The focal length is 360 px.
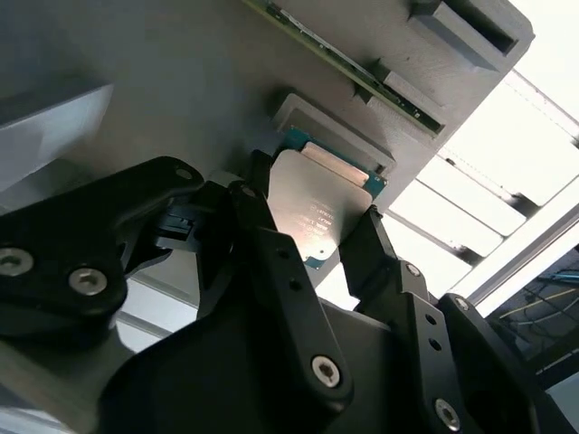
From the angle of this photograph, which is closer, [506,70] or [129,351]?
[129,351]

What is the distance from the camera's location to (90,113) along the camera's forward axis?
6.15 inches

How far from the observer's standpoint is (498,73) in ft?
0.49

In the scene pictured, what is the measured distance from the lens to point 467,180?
18.3 centimetres

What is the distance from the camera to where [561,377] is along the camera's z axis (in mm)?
1043

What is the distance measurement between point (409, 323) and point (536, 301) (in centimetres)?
151.3

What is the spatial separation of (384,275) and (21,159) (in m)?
0.13

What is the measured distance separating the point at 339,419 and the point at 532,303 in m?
1.54

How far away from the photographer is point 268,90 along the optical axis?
15.7cm

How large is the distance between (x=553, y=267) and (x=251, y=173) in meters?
1.44

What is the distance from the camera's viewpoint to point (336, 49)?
14.7 cm

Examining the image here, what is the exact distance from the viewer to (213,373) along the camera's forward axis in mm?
62

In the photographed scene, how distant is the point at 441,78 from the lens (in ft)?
0.50

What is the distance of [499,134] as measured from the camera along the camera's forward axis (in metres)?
0.17

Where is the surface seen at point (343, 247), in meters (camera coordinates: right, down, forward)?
(0.023, 0.013, 0.150)

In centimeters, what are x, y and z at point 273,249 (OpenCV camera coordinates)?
(-0.3, 0.8, 8.6)

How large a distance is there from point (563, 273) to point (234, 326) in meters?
1.49

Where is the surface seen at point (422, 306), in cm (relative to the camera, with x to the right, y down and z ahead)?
(3.6, 2.5, 9.5)

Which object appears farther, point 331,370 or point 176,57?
point 176,57

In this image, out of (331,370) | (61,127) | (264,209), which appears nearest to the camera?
(331,370)

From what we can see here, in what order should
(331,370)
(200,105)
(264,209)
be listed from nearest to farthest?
(331,370), (264,209), (200,105)

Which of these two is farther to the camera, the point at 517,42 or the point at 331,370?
the point at 517,42
